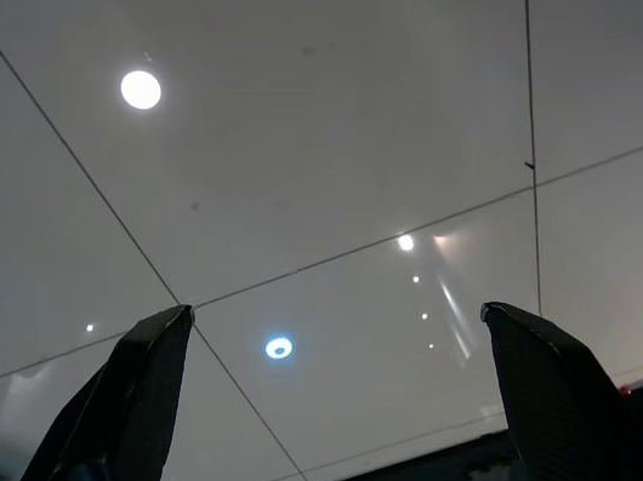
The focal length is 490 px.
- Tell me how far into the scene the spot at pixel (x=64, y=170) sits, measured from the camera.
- 62.4 centimetres
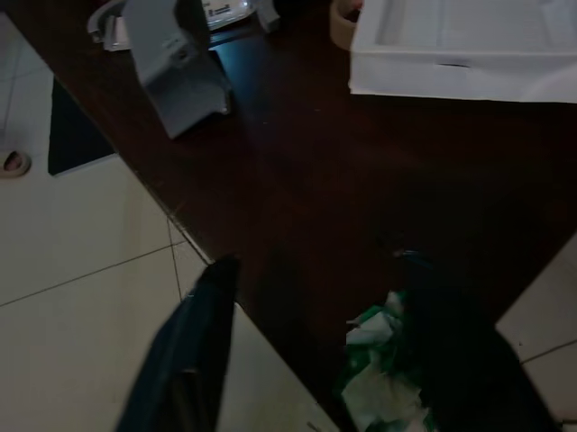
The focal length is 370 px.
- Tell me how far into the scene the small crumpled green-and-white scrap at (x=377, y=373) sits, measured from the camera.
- 10.2 centimetres
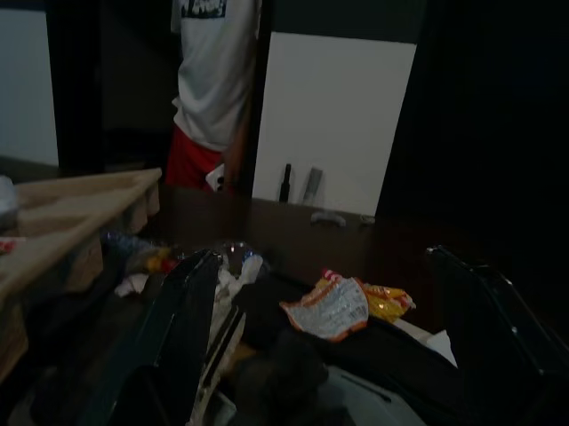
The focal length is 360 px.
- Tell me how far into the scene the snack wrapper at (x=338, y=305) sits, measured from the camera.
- 34.0 centimetres
